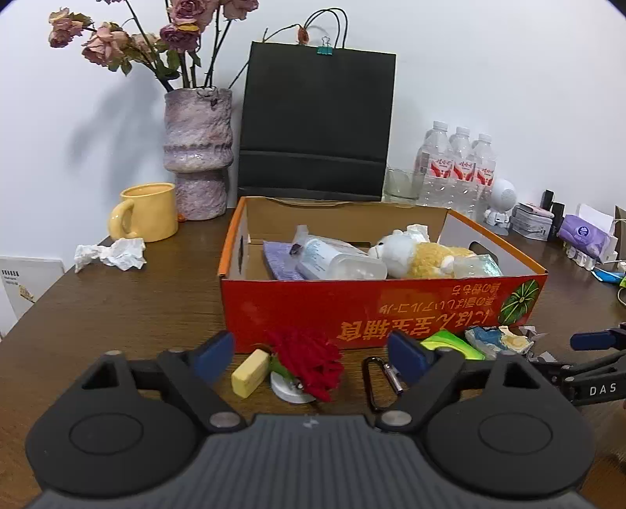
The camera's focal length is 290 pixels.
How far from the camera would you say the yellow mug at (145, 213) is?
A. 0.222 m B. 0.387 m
B
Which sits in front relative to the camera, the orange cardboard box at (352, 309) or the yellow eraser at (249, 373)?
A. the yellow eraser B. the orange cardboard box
A
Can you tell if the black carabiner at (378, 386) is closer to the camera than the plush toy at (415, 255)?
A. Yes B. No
A
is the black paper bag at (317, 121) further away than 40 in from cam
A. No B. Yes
A
